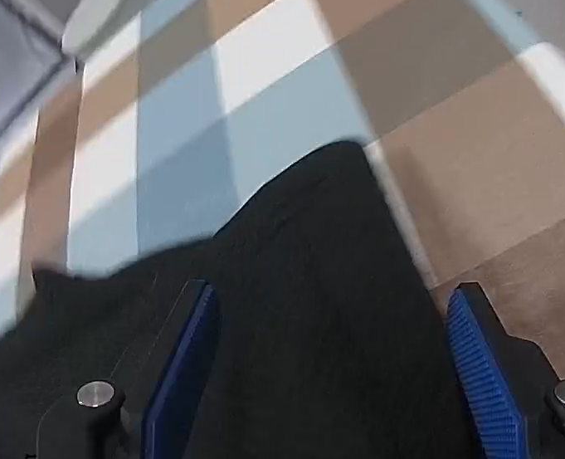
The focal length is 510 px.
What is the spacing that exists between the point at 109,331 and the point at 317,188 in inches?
4.84

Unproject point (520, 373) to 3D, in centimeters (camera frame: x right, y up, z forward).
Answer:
(4.1, -2.6, 8.0)

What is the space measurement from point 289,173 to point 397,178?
47mm

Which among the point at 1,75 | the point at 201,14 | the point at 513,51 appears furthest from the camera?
the point at 1,75

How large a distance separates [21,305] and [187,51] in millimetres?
201

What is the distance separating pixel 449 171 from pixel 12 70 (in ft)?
6.793

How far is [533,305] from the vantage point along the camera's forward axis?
5.32 inches

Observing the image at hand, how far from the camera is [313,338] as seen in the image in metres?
0.166

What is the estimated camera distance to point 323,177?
0.195 meters

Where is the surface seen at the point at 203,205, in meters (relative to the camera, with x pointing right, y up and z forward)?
(-0.037, 0.011, 0.239)

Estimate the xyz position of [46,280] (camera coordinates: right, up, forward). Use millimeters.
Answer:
(-139, -32, 277)

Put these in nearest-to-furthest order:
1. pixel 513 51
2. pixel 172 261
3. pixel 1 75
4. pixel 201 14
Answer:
1. pixel 513 51
2. pixel 172 261
3. pixel 201 14
4. pixel 1 75

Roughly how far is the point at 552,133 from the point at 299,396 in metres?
0.119

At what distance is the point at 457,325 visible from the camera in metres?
0.111

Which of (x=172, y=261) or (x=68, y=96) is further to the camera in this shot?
(x=68, y=96)

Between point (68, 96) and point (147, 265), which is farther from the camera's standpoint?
point (68, 96)

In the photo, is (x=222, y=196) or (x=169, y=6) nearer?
(x=222, y=196)

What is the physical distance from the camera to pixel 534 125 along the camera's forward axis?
0.154m

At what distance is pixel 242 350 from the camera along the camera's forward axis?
0.179m

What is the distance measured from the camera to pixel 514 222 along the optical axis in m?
0.148

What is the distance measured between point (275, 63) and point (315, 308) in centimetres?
13.3

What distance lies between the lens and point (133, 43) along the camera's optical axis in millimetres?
352

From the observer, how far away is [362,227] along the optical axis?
0.579 feet
